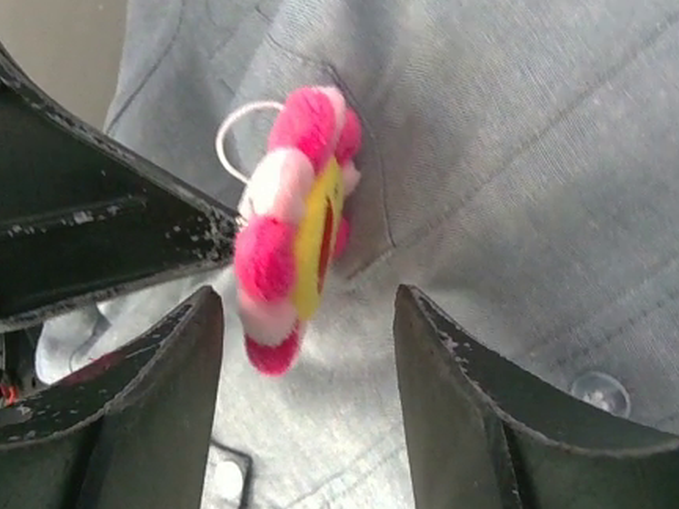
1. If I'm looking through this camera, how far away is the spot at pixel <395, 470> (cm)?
Roughly 16.9 cm from the viewpoint.
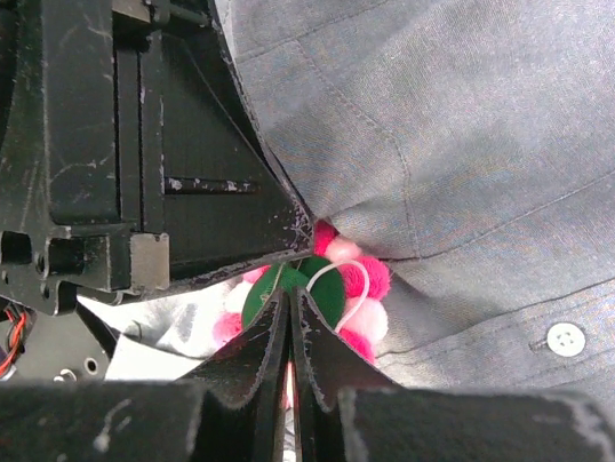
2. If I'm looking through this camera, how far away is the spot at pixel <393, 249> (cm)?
Roughly 16.9 cm from the viewpoint.
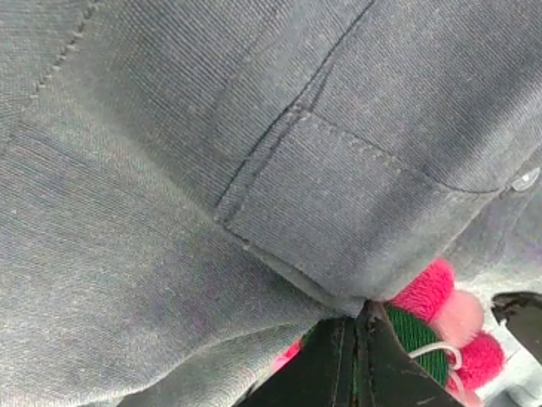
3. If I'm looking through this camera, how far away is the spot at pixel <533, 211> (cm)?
Roughly 21.0 cm from the viewpoint.
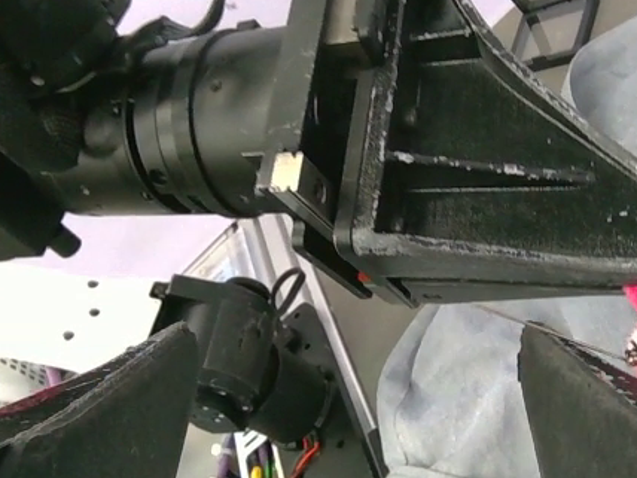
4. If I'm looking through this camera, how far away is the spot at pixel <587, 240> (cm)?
Roughly 12.7 cm from the viewpoint.
